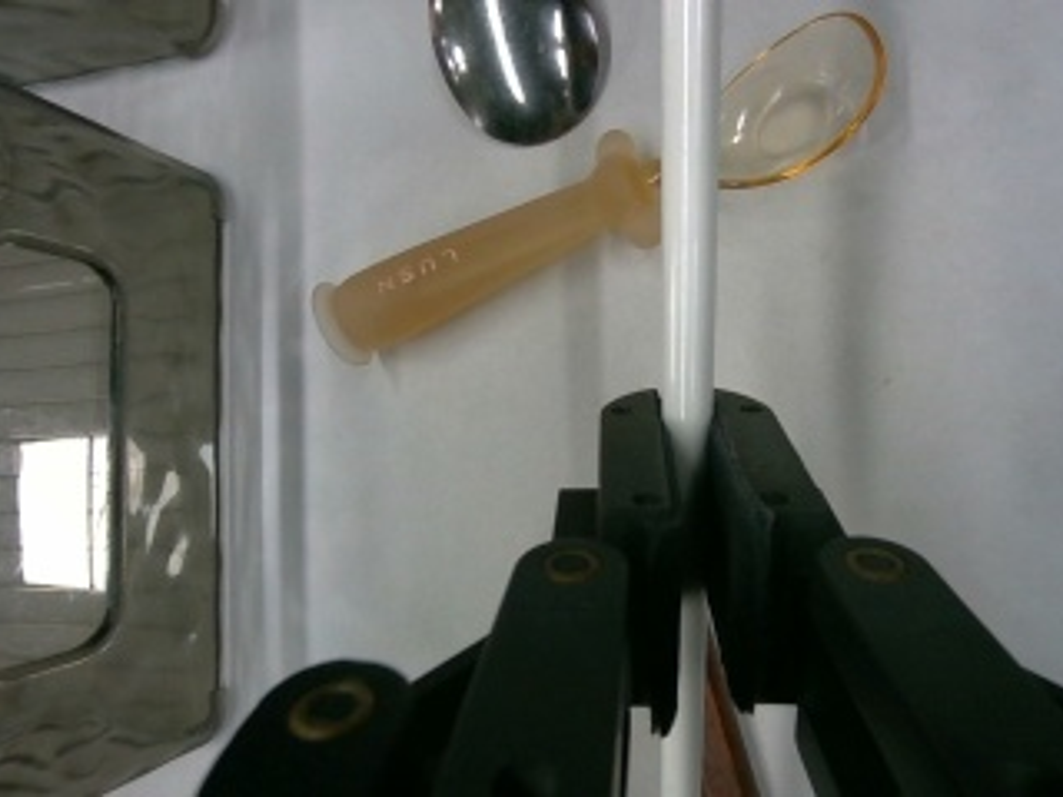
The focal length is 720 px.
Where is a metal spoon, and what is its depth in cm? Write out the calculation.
Location: (519, 48)
Edge pixels: (446, 73), (606, 73)
Span in the image = 606 - 446 = 160 px
Real span ~ 3.7 cm
Distance = focal length * real span / span in the image = 720 * 3.7 / 160 = 16.6 cm
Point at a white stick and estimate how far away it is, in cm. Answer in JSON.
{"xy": [692, 230], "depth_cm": 8.6}
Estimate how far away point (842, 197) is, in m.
0.147
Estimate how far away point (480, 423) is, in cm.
16.8
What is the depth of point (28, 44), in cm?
19.0
